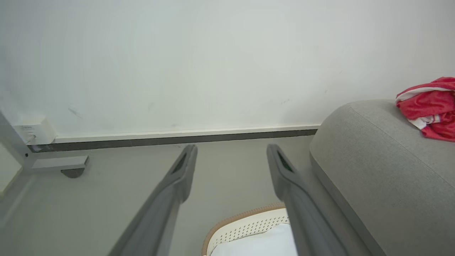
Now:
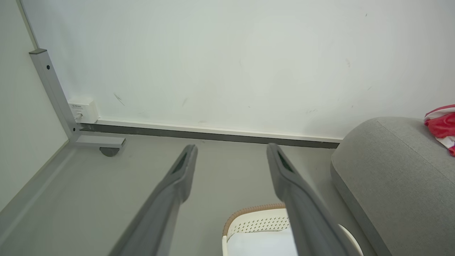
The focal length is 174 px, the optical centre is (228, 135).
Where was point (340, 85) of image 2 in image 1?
[311, 72]
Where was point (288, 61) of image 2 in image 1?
[256, 52]
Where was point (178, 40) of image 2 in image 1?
[131, 39]
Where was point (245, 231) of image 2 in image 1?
[228, 240]
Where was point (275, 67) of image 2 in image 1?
[243, 59]
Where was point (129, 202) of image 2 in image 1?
[101, 227]
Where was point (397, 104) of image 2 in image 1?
[368, 84]
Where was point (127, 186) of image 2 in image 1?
[98, 209]
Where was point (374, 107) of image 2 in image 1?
[346, 90]
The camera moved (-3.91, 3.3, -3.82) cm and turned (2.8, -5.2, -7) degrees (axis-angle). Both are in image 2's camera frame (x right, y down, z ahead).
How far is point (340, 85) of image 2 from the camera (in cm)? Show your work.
In image 1: (311, 72)
Lens distortion: small
Corrected for the turn = (311, 72) rotated by (-2.8, 5.2, 7) degrees = (337, 90)
Disparity in y = 90 - 85 = 5 px, too small to triangulate
Estimated depth ≈ 72.7 cm
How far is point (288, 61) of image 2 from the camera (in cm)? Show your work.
In image 1: (256, 52)
Lens distortion: small
Corrected for the turn = (256, 52) rotated by (-2.8, 5.2, 7) degrees = (281, 66)
Disparity in x = 281 - 288 = -7 px, too small to triangulate
Estimated depth ≈ 65.4 cm
